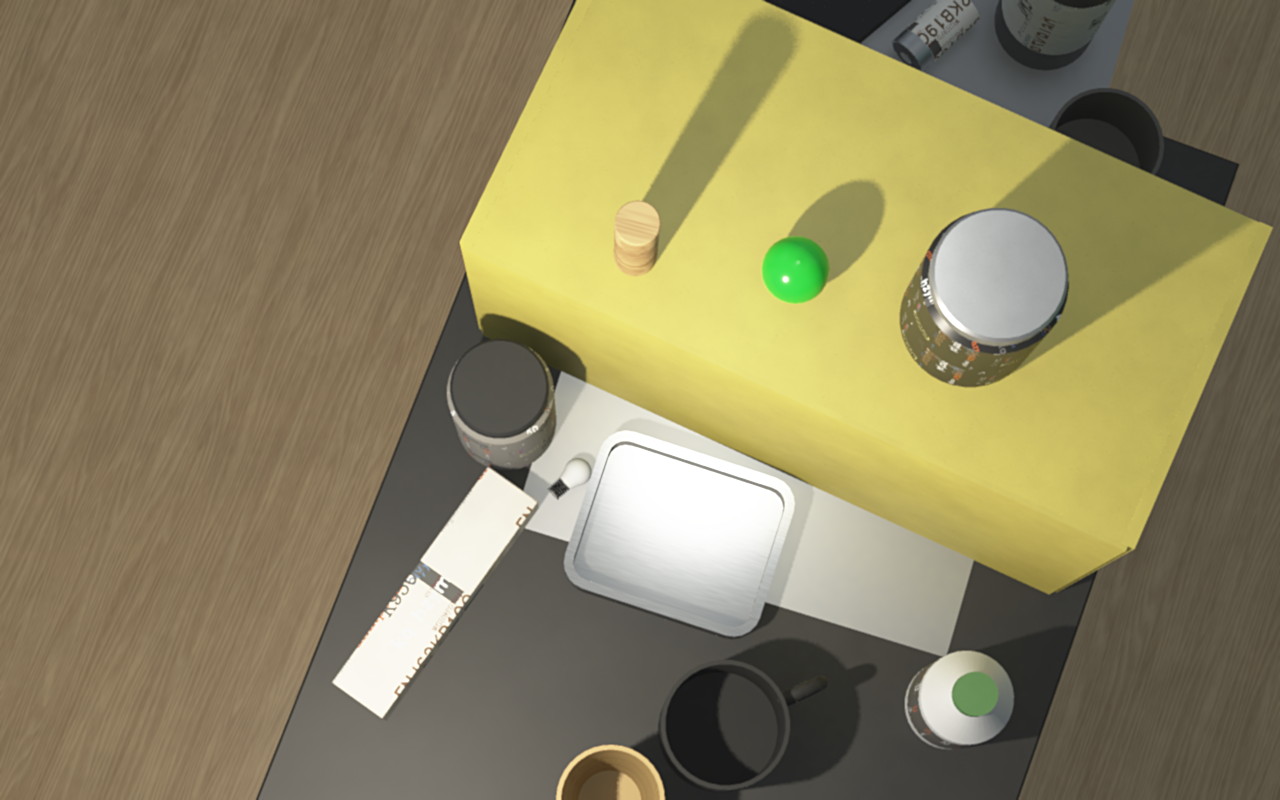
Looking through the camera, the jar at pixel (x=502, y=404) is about 1.8 metres away.
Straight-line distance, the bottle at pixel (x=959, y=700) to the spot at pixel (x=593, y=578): 0.3 metres.
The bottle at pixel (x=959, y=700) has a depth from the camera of 1.8 metres.
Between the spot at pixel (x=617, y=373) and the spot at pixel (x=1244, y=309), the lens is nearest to the spot at pixel (x=617, y=373).
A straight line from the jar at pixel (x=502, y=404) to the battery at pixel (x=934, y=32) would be 0.5 metres long.
